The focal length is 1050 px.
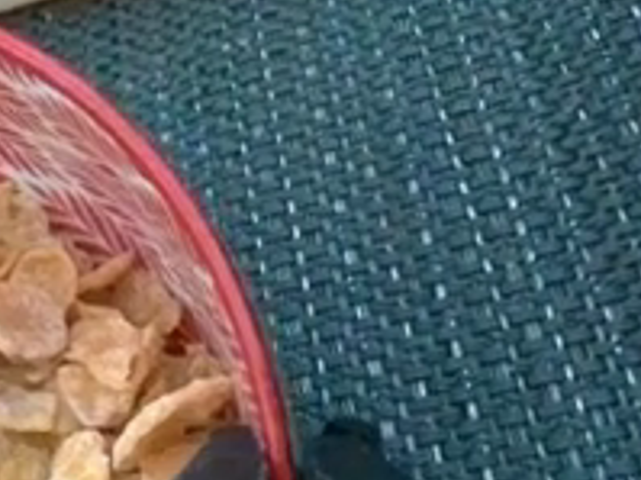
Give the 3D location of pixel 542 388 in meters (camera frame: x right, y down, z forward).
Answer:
(0.030, 0.021, 0.151)

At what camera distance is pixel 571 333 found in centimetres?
15.4

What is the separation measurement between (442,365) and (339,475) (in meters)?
0.069

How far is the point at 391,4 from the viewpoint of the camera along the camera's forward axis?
0.637ft

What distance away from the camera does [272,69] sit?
7.55 inches

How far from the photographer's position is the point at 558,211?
0.165 metres

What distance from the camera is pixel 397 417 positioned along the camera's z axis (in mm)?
153

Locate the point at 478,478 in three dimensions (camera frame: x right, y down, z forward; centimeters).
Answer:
(2.1, 3.3, 14.6)

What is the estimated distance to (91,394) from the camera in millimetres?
125

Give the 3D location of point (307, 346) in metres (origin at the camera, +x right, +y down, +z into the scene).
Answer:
(-0.003, 0.017, 0.161)

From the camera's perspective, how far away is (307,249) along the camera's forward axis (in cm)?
17.0

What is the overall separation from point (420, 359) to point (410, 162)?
35 millimetres

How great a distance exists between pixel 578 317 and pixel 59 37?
4.59 inches

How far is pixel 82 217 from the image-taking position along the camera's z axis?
135mm

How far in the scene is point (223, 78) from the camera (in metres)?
0.194
